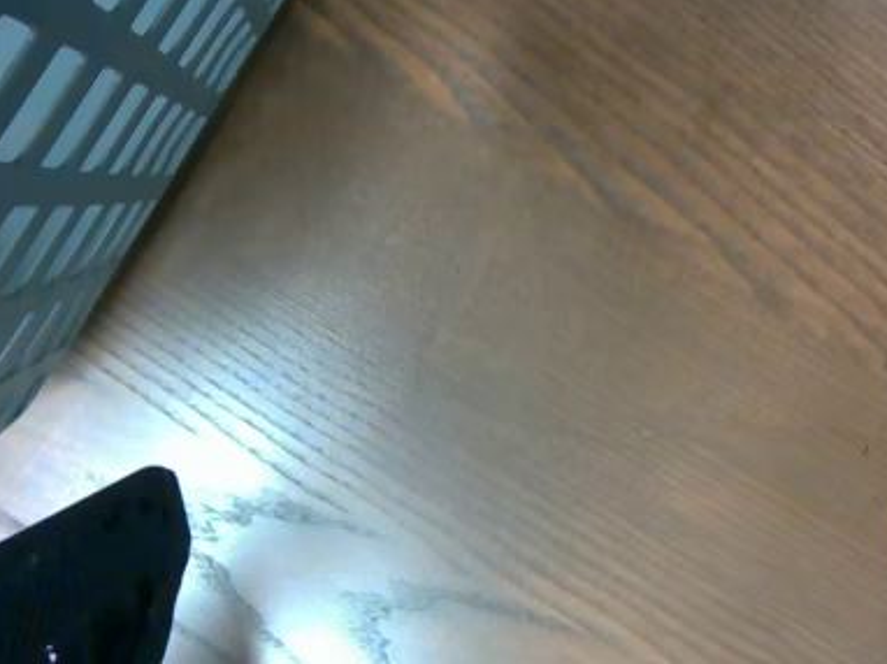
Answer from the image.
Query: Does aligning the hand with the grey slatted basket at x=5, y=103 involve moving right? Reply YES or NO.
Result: NO
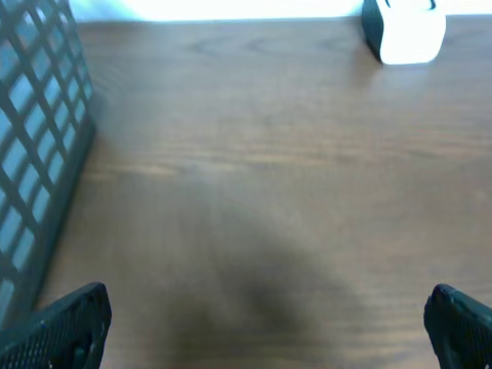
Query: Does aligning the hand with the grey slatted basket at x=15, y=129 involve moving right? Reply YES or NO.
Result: NO
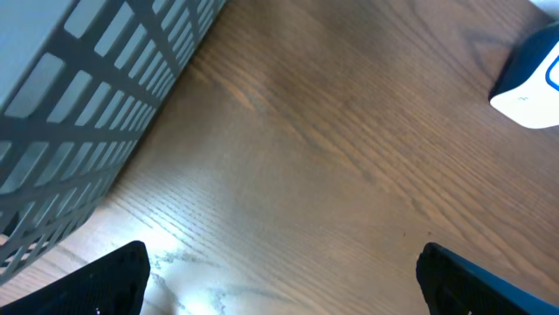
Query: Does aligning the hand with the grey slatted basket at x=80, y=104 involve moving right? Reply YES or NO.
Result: NO
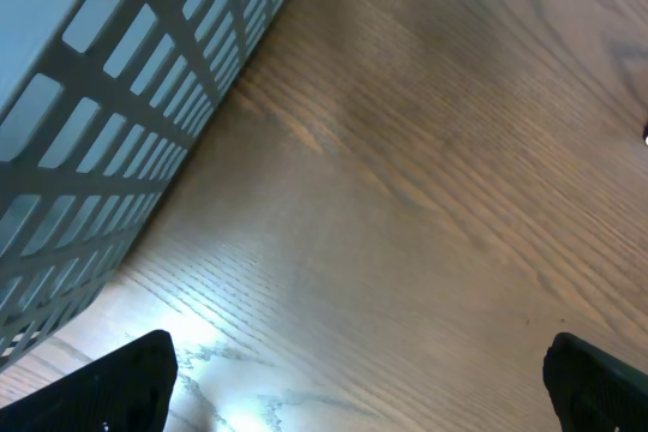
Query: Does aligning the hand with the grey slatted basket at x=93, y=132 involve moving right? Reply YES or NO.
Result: NO
